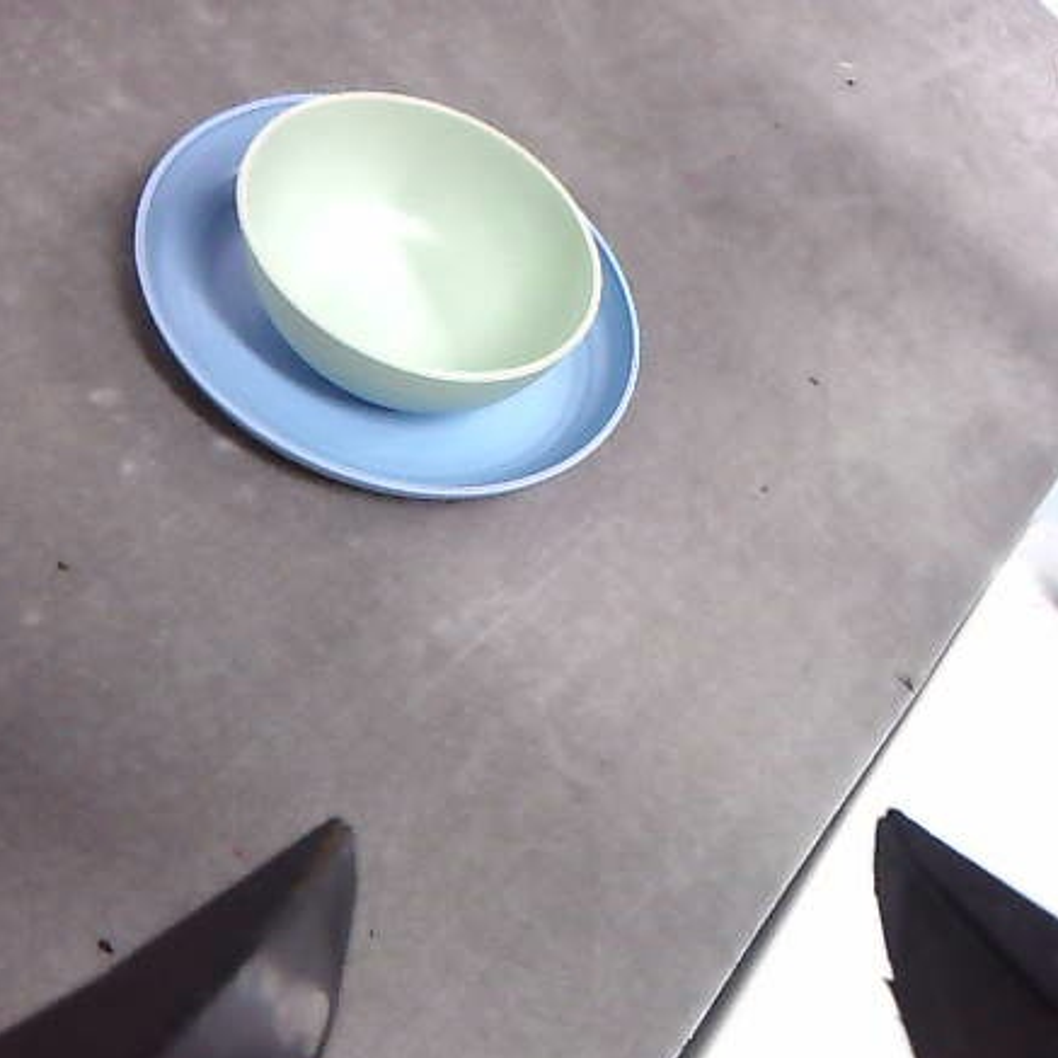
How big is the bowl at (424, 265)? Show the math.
Real span ≈ 13.5 cm
Edge pixels: (294, 106), (524, 383)
Span in pixels = √((524 − 294)² + (383 − 106)²) = 360 px
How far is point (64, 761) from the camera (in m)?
0.329
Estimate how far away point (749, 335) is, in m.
0.547
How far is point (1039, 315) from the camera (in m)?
0.659
